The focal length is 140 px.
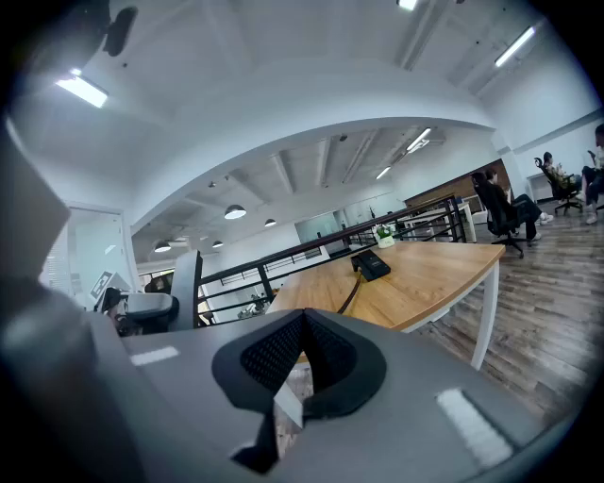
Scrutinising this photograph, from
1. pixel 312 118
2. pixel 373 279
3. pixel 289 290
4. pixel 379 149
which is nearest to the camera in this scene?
pixel 373 279

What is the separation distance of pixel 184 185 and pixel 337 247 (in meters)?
6.421

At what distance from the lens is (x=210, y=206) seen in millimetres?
4878

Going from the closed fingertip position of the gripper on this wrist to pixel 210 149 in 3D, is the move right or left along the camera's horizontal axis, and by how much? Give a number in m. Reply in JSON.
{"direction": "left", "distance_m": 1.171}

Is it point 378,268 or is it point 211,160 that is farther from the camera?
point 211,160

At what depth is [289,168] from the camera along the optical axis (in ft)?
16.603

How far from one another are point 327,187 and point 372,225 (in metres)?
6.044

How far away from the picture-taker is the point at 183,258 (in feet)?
0.678

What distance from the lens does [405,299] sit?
0.355 m

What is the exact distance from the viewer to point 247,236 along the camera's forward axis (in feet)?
21.724

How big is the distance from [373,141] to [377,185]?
3.096 metres

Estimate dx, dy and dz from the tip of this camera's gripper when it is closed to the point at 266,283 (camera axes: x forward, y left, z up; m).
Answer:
(1.363, 0.389, -0.425)

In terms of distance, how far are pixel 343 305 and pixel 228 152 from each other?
6.303ft

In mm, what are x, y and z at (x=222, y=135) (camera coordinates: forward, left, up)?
(1440, 1037, 1327)

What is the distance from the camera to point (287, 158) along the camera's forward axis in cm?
437.4

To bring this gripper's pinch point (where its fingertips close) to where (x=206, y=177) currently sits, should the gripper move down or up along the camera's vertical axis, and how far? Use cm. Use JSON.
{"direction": "up", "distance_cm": 86.3}

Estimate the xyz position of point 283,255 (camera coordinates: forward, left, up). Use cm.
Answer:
(145.5, 20.5, -16.7)

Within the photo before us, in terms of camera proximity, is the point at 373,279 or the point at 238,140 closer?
the point at 373,279

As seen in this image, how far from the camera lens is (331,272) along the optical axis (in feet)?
3.087

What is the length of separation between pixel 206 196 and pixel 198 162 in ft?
12.040

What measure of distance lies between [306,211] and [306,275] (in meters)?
6.012

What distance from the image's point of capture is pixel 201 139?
4.733 ft

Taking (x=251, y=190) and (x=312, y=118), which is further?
(x=251, y=190)

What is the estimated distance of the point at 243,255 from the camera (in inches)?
256.21

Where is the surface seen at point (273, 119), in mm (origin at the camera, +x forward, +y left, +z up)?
(1416, 368, 1458)

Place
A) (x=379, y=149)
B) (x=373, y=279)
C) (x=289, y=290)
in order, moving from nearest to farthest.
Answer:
(x=373, y=279)
(x=289, y=290)
(x=379, y=149)

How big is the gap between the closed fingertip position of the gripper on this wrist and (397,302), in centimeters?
40.6
